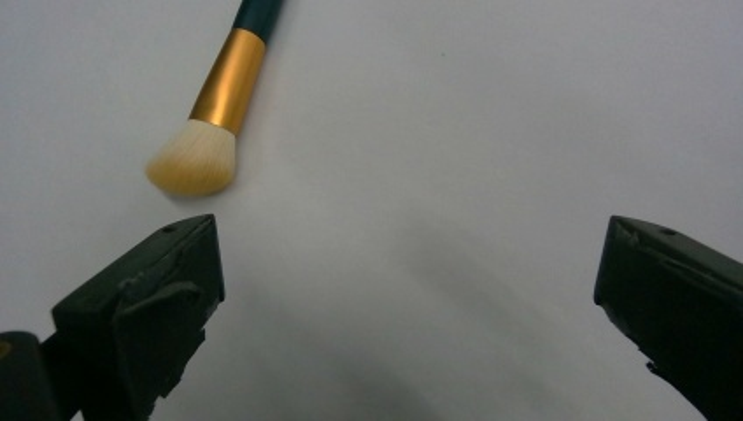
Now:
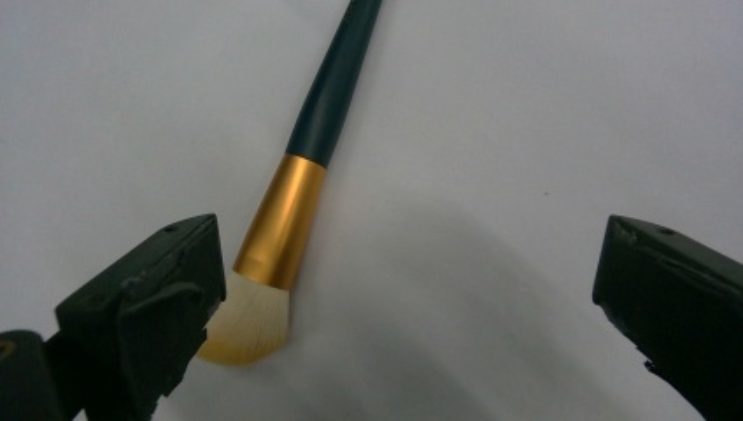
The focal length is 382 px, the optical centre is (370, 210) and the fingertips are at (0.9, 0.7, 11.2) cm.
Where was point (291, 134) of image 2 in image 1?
[238, 10]
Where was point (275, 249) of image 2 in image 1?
[225, 101]
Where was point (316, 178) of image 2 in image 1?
[258, 49]
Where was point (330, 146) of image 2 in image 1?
[269, 23]
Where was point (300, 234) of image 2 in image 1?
[244, 91]
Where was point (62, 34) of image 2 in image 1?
out of view
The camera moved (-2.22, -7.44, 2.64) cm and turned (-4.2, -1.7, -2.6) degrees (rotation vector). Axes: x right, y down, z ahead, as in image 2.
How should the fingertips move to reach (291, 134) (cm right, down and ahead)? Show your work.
Same point in image 1: (238, 10)
Lens distortion: small
Corrected for the turn = (238, 10) rotated by (4.2, 1.7, 2.6) degrees = (255, -31)
Shift in y = -31 − 134 = -165 px
Pixels from centre = -31 − 210 = -241 px
Depth = (focal length × move down − pixels from centre × move ahead) / shift = (382 × (-7.44) − (-241) × 2.64) / (-165) = (-2842.08 − (-636.24)) / (-165) = -2205.84 / (-165) = 13.4 cm
Right of the camera = (x − centre x) × depth / focal length = (291 − 370) × 13.4 / 382 = -2.8 cm
Down from the camera = (y − centre y) × depth / focal length = (134 − 210) × 13.4 / 382 = -2.7 cm
Offset = (right, down, depth) − fingertips = (-2.8, -2.7, 13.4) − (0.9, 0.7, 11.2) = (-3.7, -3.4, 2.2) cm
Is that point where the fingertips would close? no
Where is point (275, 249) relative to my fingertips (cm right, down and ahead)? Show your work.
Same point in image 1: (225, 101)
Lens distortion: small
Corrected for the turn = (225, 101) rotated by (4.2, 1.7, 2.6) degrees = (240, 65)
Shift in y = 65 − 249 = -184 px
Pixels from centre = 65 − 210 = -145 px
Depth = (focal length × move down − pixels from centre × move ahead) / shift = (382 × (-7.44) − (-145) × 2.64) / (-184) = (-2842.08 − (-382.8)) / (-184) = -2459.28 / (-184) = 13.4 cm
Right of the camera = (x − centre x) × depth / focal length = (275 − 370) × 13.4 / 382 = -3.3 cm
Down from the camera = (y − centre y) × depth / focal length = (249 − 210) × 13.4 / 382 = 1.4 cm
Offset = (right, down, depth) − fingertips = (-3.3, 1.4, 13.4) − (0.9, 0.7, 11.2) = (-4.2, 0.7, 2.2) cm
Is that point where the fingertips would close? no
